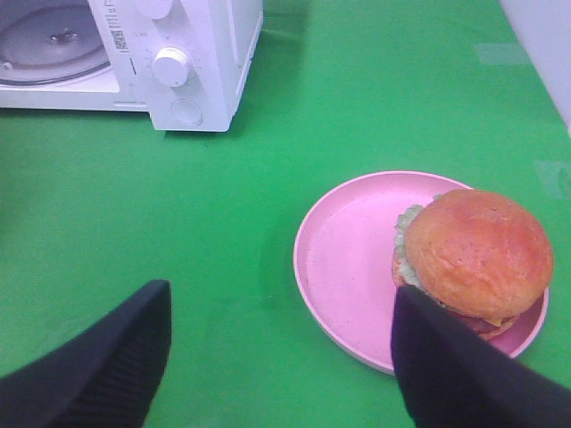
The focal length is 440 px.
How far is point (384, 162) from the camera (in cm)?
50.0
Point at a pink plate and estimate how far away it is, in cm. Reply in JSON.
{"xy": [343, 259], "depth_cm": 41.2}
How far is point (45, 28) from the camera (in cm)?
62.8
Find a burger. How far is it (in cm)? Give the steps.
Location: (477, 254)
Edges: (404, 212), (540, 295)
Span in the image = √((540 - 404)² + (295 - 212)²) = 159 px
Actual span ≈ 11.6 cm
Distance from the camera = focal length × actual span / span in the image = 440 × 11.6 / 159 = 32.1 cm
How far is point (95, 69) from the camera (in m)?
0.550
